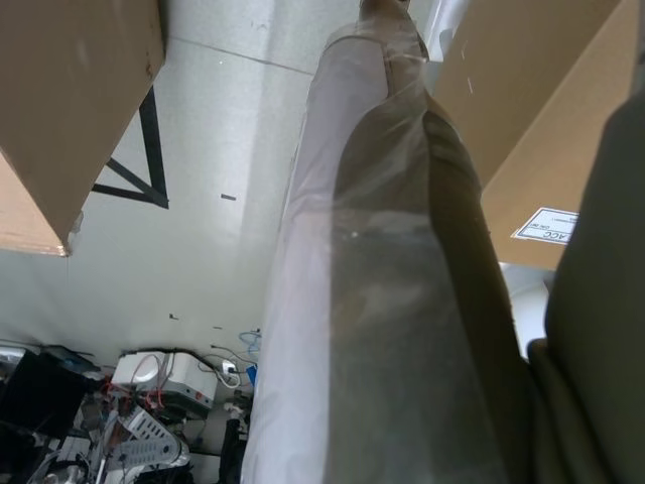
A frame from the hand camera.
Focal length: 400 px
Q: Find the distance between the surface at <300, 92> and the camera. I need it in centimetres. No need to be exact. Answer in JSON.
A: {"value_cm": 92}
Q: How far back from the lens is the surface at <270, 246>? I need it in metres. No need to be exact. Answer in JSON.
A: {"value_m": 1.53}
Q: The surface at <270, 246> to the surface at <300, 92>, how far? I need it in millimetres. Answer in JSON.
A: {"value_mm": 723}
